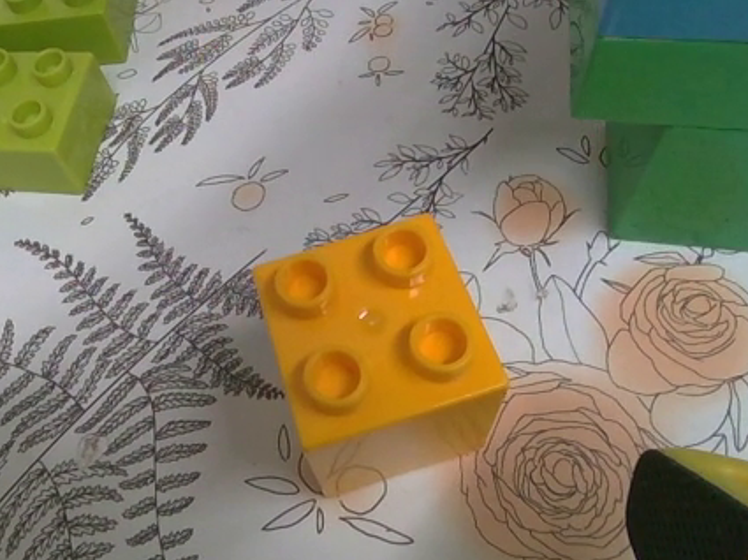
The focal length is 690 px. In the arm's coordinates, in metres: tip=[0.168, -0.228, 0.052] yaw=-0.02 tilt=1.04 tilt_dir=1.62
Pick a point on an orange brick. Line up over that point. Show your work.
Orange brick: pixel (393, 374)
Going straight down, the gripper lands at: (320, 535)
Error right in the picture ~ 0.015 m
Error up in the picture ~ 0.015 m
Picture right, in the arm's axes = (cos(yaw), sin(yaw)) = (cos(-0.02), sin(-0.02)) = (1.000, -0.020)
Picture up, in the arm's axes = (-sin(yaw), cos(yaw)) = (0.020, 1.000)
Move = error right * picture right + error up * picture up = 0.015 * (1.000, -0.020) + 0.015 * (0.020, 1.000) = (0.015, 0.015) m
New position = tip + move = (0.168, -0.228) + (0.015, 0.015) = (0.183, -0.213) m
Length of the move = sqrt(0.015**2 + 0.015**2) = 0.021 m
Lined up before the move (within 0.02 m)? 0.021 >= 0.02, so no
